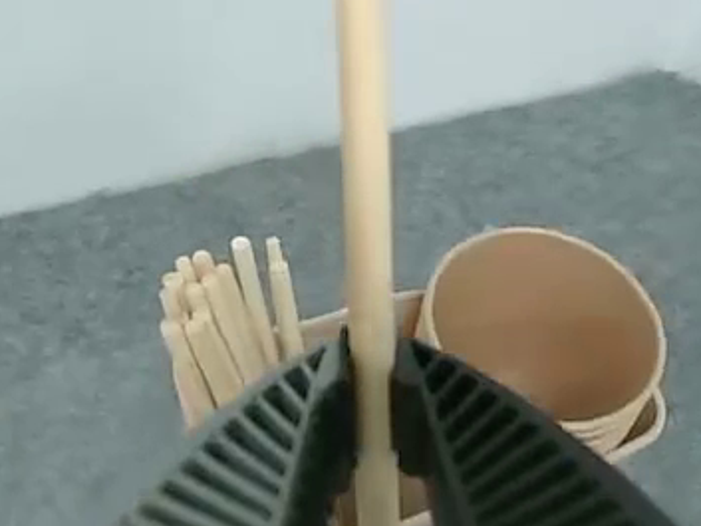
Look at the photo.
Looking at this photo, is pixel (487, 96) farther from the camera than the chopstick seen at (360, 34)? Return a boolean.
true

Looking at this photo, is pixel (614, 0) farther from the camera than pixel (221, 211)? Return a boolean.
true

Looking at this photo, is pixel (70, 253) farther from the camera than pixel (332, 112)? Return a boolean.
false

